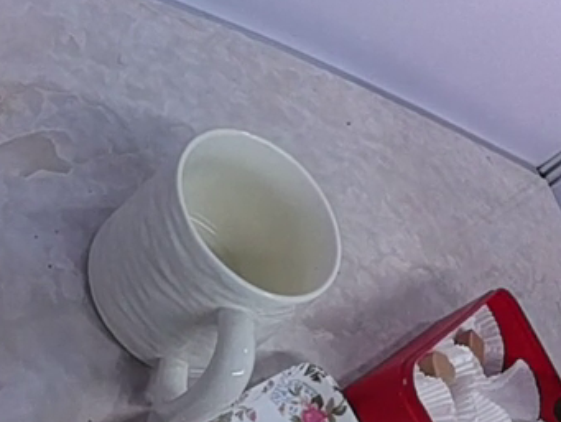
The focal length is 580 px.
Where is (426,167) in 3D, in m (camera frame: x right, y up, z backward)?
(0.153, 0.045, -0.592)

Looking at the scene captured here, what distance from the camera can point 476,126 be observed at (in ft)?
2.53

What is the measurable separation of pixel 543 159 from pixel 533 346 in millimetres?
563

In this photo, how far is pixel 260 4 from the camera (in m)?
0.52

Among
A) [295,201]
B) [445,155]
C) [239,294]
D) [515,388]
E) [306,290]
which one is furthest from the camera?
[445,155]

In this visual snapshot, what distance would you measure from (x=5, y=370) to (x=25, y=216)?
0.267 feet

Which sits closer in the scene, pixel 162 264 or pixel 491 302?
pixel 162 264

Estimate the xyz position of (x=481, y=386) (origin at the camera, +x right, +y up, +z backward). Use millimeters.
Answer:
(148, -127, -396)

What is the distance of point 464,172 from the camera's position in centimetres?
65.1

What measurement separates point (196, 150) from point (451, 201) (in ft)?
1.30

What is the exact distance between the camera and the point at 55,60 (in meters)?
0.34

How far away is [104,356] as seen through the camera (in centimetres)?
25.9

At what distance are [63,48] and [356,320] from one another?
0.875 ft

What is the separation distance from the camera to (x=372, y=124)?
56.4 cm

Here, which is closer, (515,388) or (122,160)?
(122,160)

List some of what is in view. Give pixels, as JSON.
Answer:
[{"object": "white mug", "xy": [222, 239]}]

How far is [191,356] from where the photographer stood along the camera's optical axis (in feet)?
0.81

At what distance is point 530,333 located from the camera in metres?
0.42
